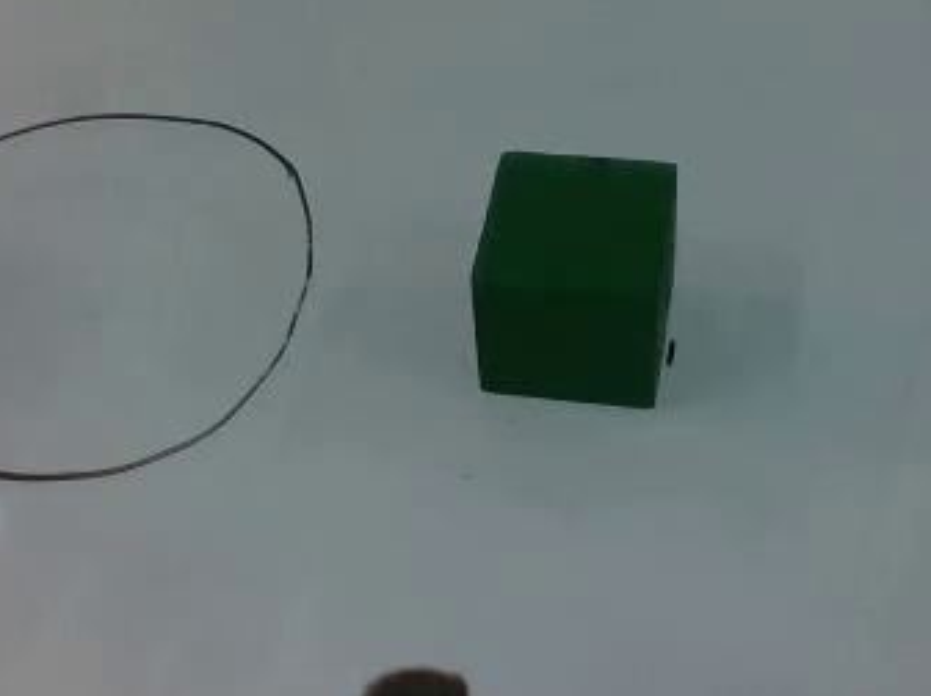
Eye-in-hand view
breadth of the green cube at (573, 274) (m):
0.050
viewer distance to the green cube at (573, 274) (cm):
42.7
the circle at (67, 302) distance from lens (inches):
19.8
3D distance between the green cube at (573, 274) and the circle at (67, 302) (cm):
16.7
